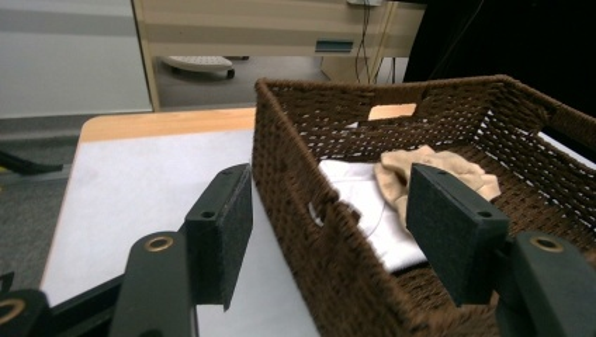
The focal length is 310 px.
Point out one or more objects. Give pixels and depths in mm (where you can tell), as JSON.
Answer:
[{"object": "beige garment", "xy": [451, 163], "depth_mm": 379}, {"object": "white garment", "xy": [366, 211]}]

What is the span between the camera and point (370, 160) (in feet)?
1.407

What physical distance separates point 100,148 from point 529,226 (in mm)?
538

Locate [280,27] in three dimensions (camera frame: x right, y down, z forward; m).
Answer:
(-0.086, -0.671, 1.443)

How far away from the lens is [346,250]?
0.185 m

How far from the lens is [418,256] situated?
0.965 feet

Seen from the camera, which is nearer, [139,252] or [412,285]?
[139,252]

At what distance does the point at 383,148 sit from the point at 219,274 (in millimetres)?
392

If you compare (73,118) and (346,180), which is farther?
(73,118)

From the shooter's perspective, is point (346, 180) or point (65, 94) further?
point (65, 94)

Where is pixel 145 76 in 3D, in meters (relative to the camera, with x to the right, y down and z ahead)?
(-0.676, -0.408, 1.340)

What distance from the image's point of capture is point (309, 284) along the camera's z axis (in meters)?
0.249

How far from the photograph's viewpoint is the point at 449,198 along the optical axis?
8.0cm

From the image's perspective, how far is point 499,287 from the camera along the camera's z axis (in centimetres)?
6.9

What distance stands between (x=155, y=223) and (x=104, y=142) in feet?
0.520

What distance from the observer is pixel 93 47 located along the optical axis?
1195 millimetres

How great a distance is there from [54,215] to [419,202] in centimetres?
125.2

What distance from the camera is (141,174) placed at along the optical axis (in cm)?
35.4
